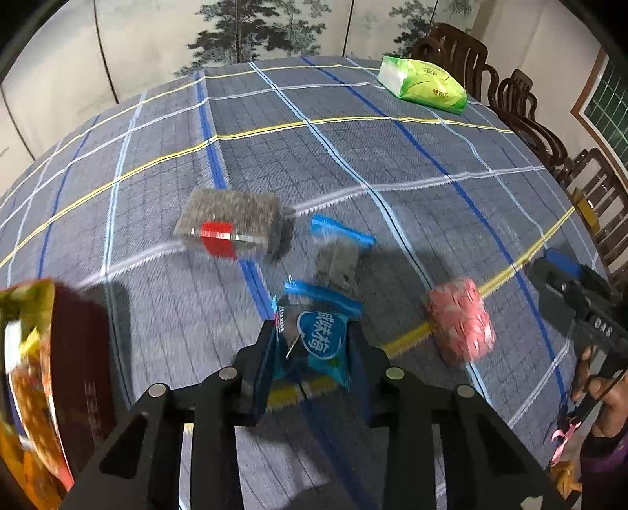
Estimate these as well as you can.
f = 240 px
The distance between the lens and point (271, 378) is 9 cm.
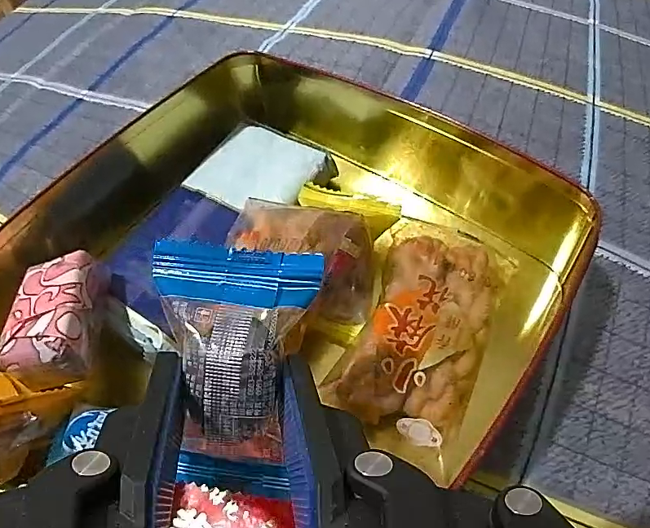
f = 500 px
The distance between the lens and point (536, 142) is 24 cm.
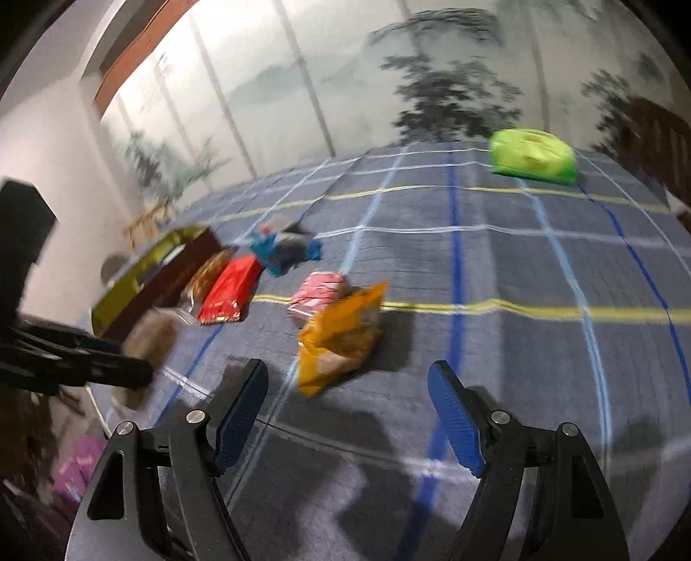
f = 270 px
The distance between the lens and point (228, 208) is 58 cm.
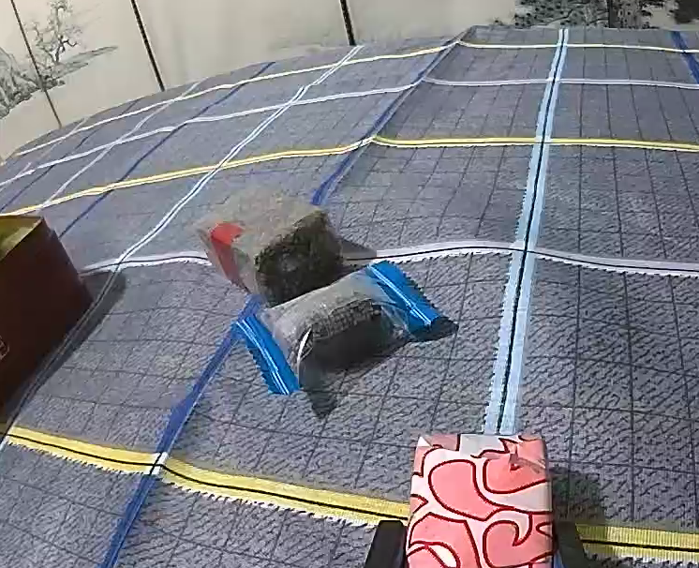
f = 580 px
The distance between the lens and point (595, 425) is 14 cm.
